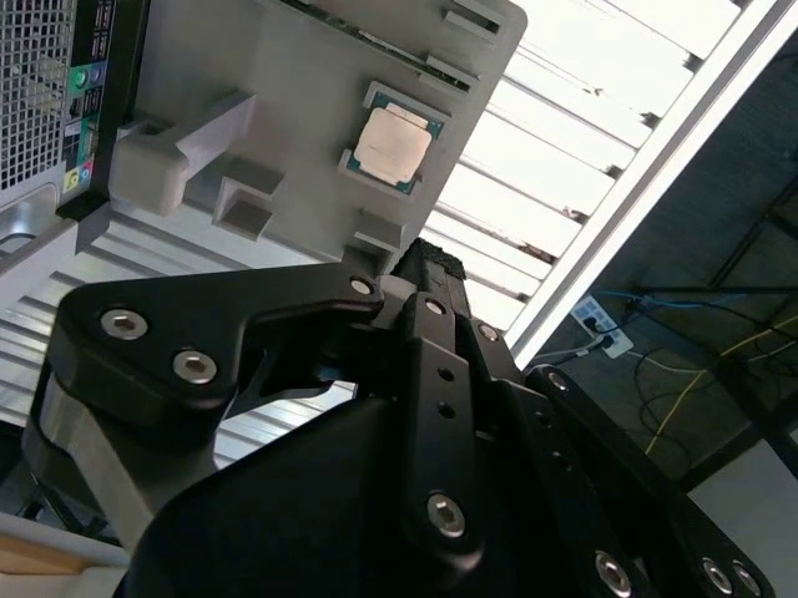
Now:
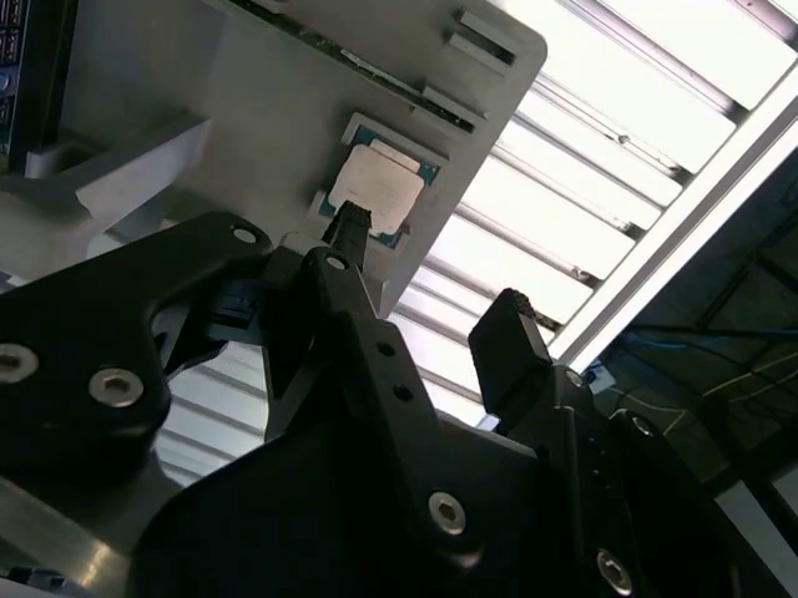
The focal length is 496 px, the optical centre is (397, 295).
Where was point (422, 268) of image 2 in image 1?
[432, 211]
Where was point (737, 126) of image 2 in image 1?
[694, 73]
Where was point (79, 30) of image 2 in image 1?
[150, 29]
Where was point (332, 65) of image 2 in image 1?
[352, 43]
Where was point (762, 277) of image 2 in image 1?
[775, 234]
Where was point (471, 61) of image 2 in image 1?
[465, 33]
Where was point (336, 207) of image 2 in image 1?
[360, 162]
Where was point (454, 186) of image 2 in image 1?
[456, 139]
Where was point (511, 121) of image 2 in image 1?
[501, 81]
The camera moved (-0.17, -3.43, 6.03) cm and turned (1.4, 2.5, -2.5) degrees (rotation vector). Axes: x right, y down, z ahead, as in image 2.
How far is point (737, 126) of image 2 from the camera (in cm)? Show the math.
In image 1: (694, 73)
Lens distortion: small
Corrected for the turn = (694, 73) rotated by (-1.4, -2.5, 2.5) degrees = (671, 105)
Shift in x = 671 - 737 = -66 px
Pixels from centre = 671 - 397 = 274 px
Depth = (focal length * move right - pixels from centre * move ahead) / shift = (496 * (-0.17) - 274 * 6.03) / (-66) = (-84.32 - 1652.22) / (-66) = -1736.54 / (-66) = 26.3 cm
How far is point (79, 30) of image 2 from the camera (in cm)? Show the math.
In image 1: (150, 29)
Lens distortion: small
Corrected for the turn = (150, 29) rotated by (-1.4, -2.5, 2.5) degrees = (138, 28)
Shift in x = 138 - 79 = 59 px
Pixels from centre = 138 - 397 = -259 px
Depth = (focal length * move right - pixels from centre * move ahead) / shift = (496 * (-0.17) - (-259) * 6.03) / 59 = (-84.32 - (-1561.77)) / 59 = 1477.45 / 59 = 25.0 cm
